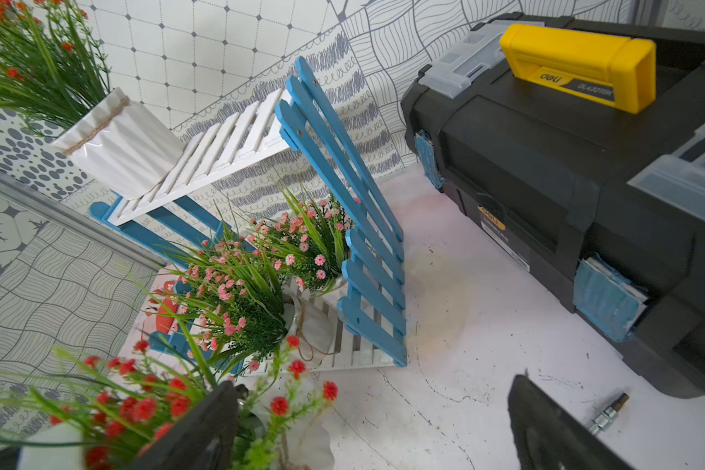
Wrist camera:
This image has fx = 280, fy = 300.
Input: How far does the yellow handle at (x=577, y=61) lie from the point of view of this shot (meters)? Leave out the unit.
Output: 0.22
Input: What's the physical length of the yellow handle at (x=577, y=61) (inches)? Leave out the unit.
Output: 5
